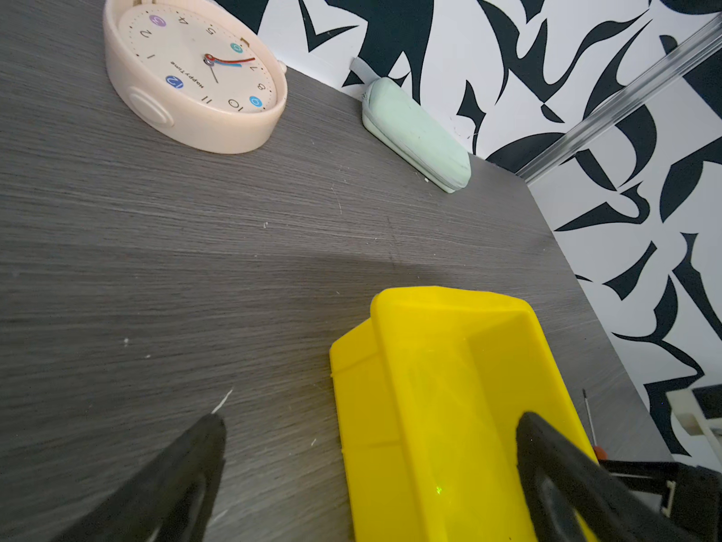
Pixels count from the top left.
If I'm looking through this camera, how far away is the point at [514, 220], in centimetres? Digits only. 61.6
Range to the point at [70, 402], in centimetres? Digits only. 13.6
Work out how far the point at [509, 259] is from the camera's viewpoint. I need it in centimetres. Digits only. 52.1
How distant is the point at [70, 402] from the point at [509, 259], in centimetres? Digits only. 54.9
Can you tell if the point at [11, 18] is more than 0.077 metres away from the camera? yep
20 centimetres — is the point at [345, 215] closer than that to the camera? nope
